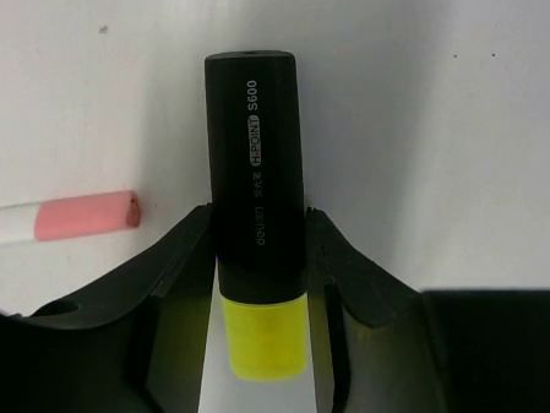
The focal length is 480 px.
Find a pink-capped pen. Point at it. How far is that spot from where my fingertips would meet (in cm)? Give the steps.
Where the fingertips would meet: pixel (257, 218), depth ≈ 14.9 cm
Pink-capped pen: pixel (85, 215), depth ≈ 14.9 cm
Ahead = object depth − fingertip depth = 14.9 − 14.9 = 0.0 cm
Right of the fingertips ≈ -5.4 cm
Down from the fingertips ≈ -0.1 cm
Distance = √(ahead² + right² + down²) = √(0.0² + (-5.4)² + (-0.1)²) = 5.4 cm
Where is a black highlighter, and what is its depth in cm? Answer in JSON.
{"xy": [252, 146], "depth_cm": 12.6}
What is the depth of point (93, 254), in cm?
16.1
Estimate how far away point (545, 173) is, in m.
0.147
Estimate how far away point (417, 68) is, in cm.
13.4
